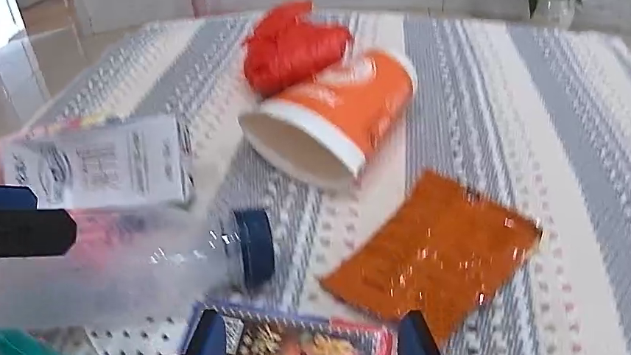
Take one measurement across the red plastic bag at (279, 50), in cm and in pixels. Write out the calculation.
True span ≈ 7.9 cm
Edges: (244, 73), (322, 24)
Span in the image = √((322 − 244)² + (73 − 24)²) = 92 px
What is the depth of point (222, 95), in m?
0.403
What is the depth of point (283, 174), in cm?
31.4
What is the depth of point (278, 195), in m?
0.299
